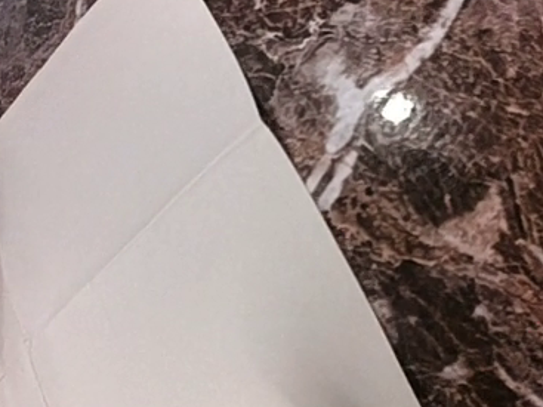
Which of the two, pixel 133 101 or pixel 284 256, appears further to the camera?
pixel 133 101

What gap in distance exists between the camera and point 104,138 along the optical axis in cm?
16.4

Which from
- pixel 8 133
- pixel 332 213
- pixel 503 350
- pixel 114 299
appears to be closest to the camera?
pixel 503 350

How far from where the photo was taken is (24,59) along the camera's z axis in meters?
0.206

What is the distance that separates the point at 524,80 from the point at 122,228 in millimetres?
121

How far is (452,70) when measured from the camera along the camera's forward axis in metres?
0.101

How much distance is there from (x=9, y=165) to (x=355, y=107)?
0.531 feet

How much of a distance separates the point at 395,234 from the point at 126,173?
0.293ft

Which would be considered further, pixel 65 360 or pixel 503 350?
pixel 65 360

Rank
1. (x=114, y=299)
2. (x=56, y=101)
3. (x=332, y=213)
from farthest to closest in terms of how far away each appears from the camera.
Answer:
(x=56, y=101) > (x=114, y=299) > (x=332, y=213)

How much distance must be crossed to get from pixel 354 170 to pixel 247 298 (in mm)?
42

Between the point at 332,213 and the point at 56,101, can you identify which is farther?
the point at 56,101

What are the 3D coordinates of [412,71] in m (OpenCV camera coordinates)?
(0.031, -0.029, 0.106)

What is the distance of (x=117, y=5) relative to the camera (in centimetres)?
16.9

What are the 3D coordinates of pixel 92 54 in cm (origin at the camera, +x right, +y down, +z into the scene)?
(-6.6, -5.5, 17.4)

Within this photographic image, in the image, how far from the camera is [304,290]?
0.117 metres

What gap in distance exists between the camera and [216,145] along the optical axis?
0.444ft

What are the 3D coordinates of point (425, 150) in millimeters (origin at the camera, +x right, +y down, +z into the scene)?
(32, -11, 103)

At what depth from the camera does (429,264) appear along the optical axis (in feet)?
0.330

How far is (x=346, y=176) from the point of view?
0.371ft

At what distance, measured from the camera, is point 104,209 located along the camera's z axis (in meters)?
0.161

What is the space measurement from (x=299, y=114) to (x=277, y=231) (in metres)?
0.029

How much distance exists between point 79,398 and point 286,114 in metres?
0.124
